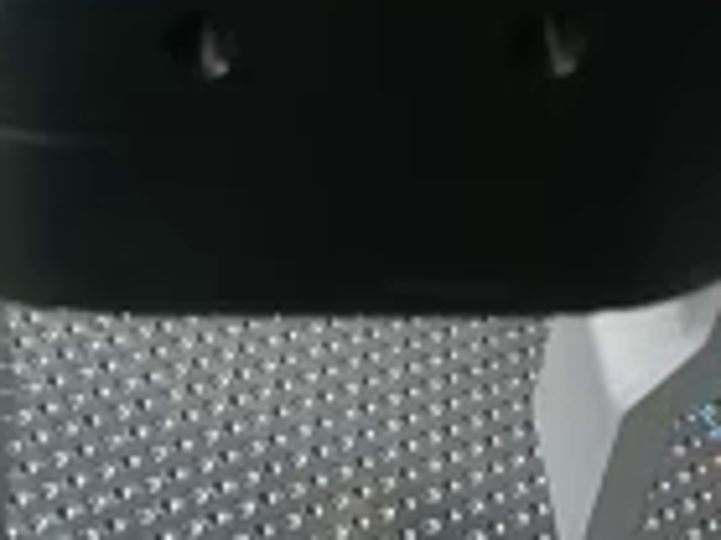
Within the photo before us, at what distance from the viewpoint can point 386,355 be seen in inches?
30.06

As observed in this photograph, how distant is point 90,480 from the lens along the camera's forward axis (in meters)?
0.629

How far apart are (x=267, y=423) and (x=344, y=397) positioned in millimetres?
49

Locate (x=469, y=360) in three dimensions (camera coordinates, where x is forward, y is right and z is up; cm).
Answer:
(78.2, 5.3, -4.5)

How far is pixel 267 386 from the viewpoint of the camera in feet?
2.345

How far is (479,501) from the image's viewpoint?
69.4cm

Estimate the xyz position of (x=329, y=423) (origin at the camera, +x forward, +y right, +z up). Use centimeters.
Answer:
(70.7, -1.3, -6.8)

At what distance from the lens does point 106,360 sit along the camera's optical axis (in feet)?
2.285

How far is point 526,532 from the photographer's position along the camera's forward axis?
0.685m

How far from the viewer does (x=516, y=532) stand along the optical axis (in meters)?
0.683

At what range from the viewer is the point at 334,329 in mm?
769

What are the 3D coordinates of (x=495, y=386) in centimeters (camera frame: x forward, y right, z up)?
(76.9, 6.5, -5.6)

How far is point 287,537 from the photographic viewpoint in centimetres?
63.6
